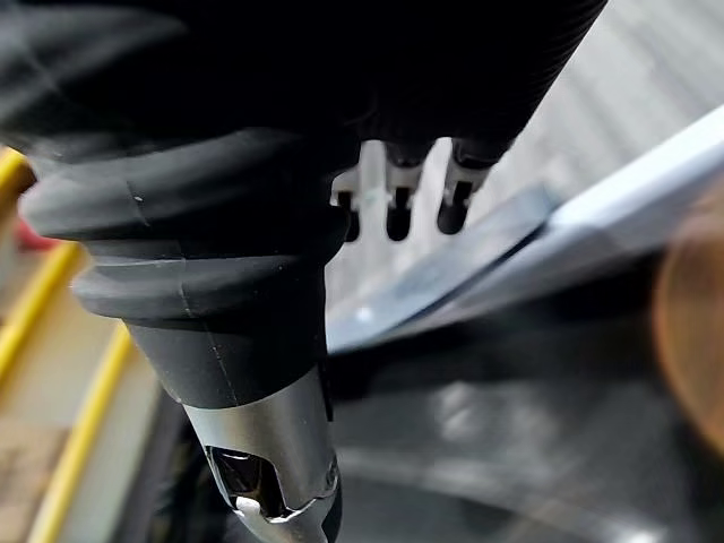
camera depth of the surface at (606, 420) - 10.3 centimeters.
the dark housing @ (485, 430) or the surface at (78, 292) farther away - The dark housing @ (485, 430).
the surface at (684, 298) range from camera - 9.6 centimeters.
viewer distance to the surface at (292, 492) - 7.9 centimeters.
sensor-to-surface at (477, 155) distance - 12.3 centimeters.
